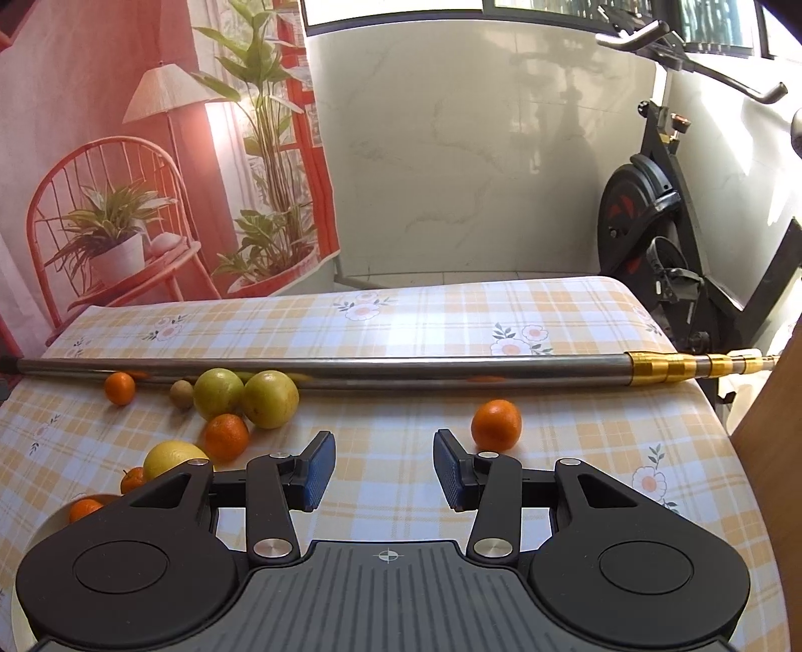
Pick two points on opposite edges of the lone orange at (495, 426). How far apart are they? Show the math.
True span ≈ 3.6 cm
Edges: (470, 426), (522, 426)
Span in the image = 522 − 470 = 52 px
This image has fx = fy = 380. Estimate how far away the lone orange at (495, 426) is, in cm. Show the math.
Distance = focal length × true span ÷ span in the image = 380 × 3.6 ÷ 52 = 26.3 cm
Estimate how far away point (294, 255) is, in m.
1.11
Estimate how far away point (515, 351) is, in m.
0.34
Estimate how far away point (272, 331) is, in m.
0.41
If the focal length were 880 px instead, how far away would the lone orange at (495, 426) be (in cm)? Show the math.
Distance = focal length × true span ÷ span in the image = 880 × 3.6 ÷ 52 = 60.9 cm
